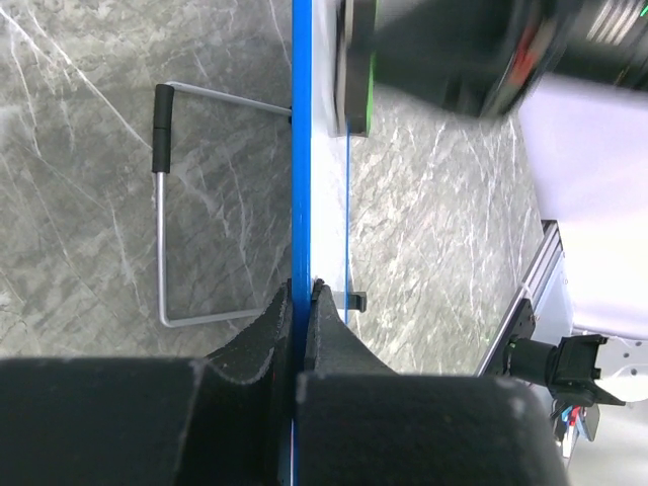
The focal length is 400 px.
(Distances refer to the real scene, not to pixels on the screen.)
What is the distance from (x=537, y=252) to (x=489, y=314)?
20.3cm

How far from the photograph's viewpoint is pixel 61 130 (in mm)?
207

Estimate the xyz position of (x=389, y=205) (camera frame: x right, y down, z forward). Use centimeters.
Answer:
(6.7, -4.1, 39.8)

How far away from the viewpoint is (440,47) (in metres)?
0.198

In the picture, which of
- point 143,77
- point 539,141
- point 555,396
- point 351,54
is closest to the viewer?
point 351,54

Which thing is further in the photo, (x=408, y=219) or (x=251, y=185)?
(x=408, y=219)

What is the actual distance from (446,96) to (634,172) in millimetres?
560

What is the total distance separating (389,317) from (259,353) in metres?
0.341

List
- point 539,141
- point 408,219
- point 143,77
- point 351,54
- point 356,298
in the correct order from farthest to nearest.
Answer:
1. point 539,141
2. point 408,219
3. point 356,298
4. point 143,77
5. point 351,54

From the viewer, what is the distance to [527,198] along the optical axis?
2.119 ft

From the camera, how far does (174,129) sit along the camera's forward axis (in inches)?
9.75

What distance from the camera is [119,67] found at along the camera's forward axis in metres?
0.224

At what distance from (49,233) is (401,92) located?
0.206m

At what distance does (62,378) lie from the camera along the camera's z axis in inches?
1.31

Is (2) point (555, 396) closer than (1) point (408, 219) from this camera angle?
No

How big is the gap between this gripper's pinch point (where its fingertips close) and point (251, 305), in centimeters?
15.5

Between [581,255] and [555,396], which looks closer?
[555,396]

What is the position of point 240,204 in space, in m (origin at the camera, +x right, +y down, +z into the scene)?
(-0.059, -0.030, 0.283)

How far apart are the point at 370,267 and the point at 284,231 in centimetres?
11.0

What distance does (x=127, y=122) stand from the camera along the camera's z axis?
228mm

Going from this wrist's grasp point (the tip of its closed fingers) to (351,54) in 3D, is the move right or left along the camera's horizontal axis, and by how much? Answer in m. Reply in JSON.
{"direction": "right", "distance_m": 0.021}

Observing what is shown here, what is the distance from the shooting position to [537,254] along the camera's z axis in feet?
2.275

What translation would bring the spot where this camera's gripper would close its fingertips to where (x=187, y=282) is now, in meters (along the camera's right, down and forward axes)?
(-0.083, 0.007, 0.111)

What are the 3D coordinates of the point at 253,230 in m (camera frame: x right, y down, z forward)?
(-0.051, -0.011, 0.292)

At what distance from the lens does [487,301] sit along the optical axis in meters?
0.566

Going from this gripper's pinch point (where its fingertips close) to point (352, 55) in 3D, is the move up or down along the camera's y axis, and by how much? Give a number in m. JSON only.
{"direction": "up", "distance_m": 0.117}

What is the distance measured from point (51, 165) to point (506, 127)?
0.574 metres
